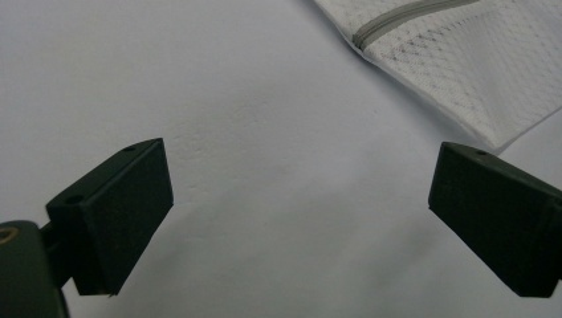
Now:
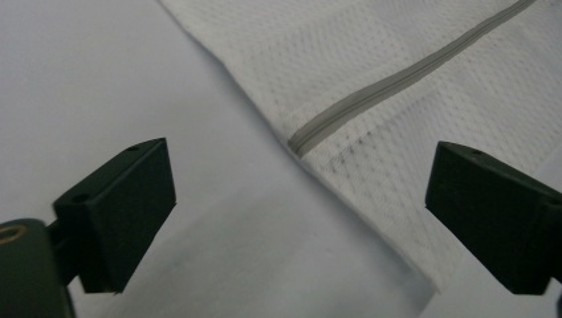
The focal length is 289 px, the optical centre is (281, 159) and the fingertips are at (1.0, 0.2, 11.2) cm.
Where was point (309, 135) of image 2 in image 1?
[372, 29]
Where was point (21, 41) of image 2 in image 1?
out of view
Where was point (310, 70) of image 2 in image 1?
out of view
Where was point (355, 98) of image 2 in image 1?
[416, 5]
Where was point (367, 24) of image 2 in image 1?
out of view
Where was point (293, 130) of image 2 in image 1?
[358, 26]
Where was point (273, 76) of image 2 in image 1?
out of view
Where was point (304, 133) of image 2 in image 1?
[368, 28]
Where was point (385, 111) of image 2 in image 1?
[444, 17]
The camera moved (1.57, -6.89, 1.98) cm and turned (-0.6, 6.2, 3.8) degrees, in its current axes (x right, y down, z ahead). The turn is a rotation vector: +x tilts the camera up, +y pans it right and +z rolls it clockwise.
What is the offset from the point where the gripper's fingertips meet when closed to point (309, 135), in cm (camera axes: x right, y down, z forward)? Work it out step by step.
Match in image 1: (372, 29)
Lens distortion: small
Corrected for the turn = (372, 29) rotated by (0.6, -6.2, -3.8) degrees = (330, 24)
Disparity in y = 24 - 135 = -111 px
Pixels from centre = 24 - 159 = -135 px
Depth = (focal length * move down - pixels from centre * move ahead) / disparity = (289 * (-6.89) - (-135) * 1.98) / (-111) = (-1991.21 - (-267.3)) / (-111) = -1723.91 / (-111) = 15.5 cm
Right of the camera = (x - centre x) * depth / focal length = (309 - 281) * 15.5 / 289 = 1.5 cm
Down from the camera = (y - centre y) * depth / focal length = (135 - 159) * 15.5 / 289 = -1.3 cm
Offset = (right, down, depth) - fingertips = (1.5, -1.3, 15.5) - (1.0, 0.2, 11.2) = (0.5, -1.5, 4.3) cm
Would closing now pinch that exact spot? no
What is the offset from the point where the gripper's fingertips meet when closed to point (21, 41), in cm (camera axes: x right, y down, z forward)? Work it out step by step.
Match in image 1: out of view, so can't triangulate
Depth: about 16.2 cm
Right of the camera: about -14.7 cm
Down from the camera: about -6.7 cm
Offset = (right, down, depth) - fingertips = (-14.7, -6.7, 16.2) - (1.0, 0.2, 11.2) = (-15.7, -6.9, 5.0) cm
Would closing now pinch that exact spot? no
